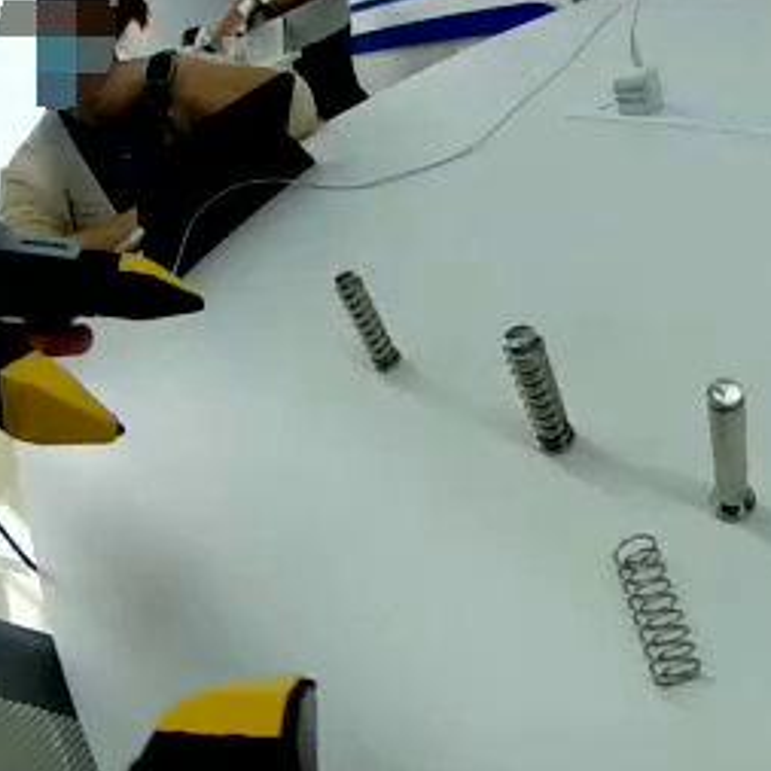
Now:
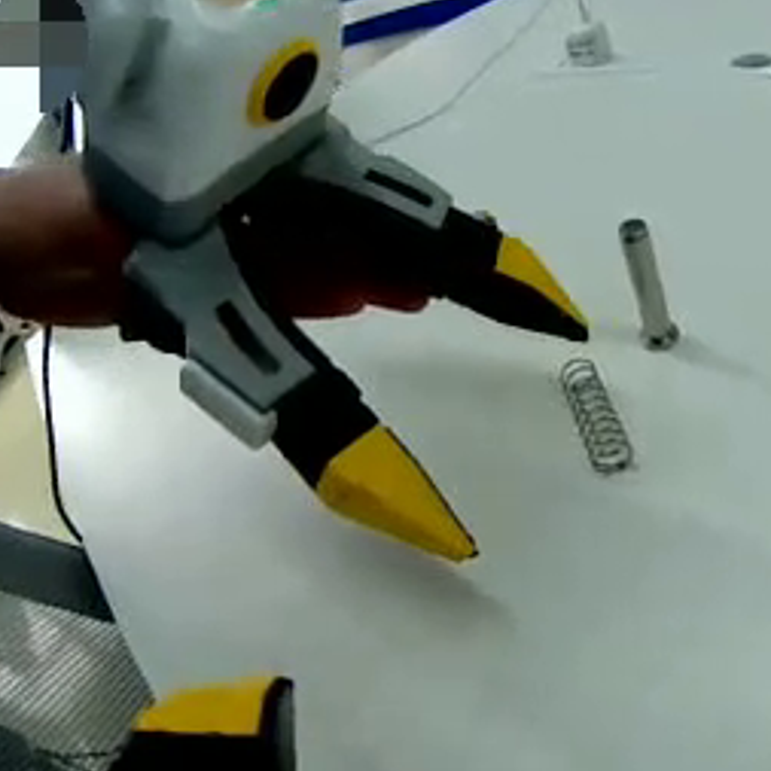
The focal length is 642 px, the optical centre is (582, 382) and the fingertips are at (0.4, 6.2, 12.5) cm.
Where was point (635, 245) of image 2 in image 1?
[726, 415]
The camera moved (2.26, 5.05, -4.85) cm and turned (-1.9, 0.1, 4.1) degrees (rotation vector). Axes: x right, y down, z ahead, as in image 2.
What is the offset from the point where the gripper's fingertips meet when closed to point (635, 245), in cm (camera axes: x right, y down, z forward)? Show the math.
Same point in image 1: (726, 415)
Lens distortion: small
Without the rotation = (726, 415) rotated by (1.9, -0.1, -4.1) degrees = (726, 383)
Shift in y = 383 − 245 = 138 px
Pixels from centre = 383 − 382 = 1 px
Depth = (focal length × move down − pixels from centre × move ahead) ÷ shift = (642 × 5.05 − 1 × (-4.85)) ÷ 138 = (3242.1 − (-4.85)) ÷ 138 = 3246.95 ÷ 138 = 23.5 cm
Right of the camera = (x − centre x) × depth ÷ focal length = (635 − 582) × 23.5 ÷ 642 = 1.9 cm
Down from the camera = (y − centre y) × depth ÷ focal length = (245 − 382) × 23.5 ÷ 642 = -5.0 cm
Offset = (right, down, depth) − fingertips = (1.9, -5.0, 23.5) − (0.4, 6.2, 12.5) = (1.5, -11.2, 11.0) cm
Between the fingers? no
